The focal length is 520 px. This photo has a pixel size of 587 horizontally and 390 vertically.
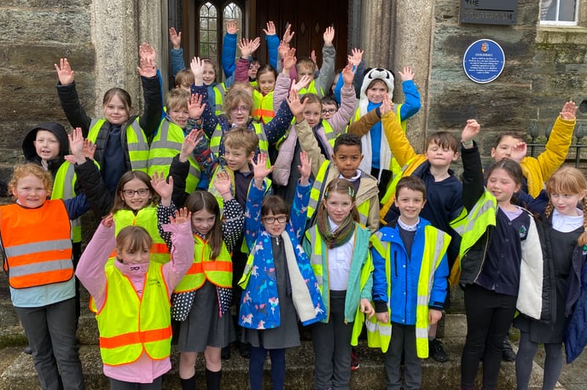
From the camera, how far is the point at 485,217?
298cm

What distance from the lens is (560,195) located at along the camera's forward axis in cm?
305

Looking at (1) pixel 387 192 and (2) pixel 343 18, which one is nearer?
(1) pixel 387 192

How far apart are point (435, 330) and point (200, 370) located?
62.8 inches

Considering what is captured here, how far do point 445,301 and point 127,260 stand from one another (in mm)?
2068

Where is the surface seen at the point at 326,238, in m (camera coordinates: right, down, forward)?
(0.20, 0.26, 3.07)

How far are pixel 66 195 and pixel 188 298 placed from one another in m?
1.11

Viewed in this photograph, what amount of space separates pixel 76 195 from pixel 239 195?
1.07m

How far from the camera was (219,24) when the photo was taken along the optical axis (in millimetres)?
8475

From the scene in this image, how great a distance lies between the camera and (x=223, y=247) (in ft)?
9.84

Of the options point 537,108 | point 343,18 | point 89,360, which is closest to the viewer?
point 89,360

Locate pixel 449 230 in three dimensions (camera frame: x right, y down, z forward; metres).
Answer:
(1.00, 0.23, 3.33)

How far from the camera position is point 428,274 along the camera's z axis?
3063mm

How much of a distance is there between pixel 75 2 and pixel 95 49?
0.35m

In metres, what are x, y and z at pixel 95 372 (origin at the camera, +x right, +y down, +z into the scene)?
(-1.26, 1.13, 3.28)

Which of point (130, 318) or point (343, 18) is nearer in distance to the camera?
point (130, 318)

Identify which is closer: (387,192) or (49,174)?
(49,174)

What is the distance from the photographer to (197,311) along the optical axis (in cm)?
293

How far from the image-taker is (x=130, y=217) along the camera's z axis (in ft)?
9.76

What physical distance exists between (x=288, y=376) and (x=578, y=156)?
3.31m

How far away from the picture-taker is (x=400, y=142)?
3.59 m

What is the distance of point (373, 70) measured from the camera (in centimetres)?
394

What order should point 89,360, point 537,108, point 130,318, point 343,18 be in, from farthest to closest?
point 343,18 > point 537,108 > point 89,360 > point 130,318
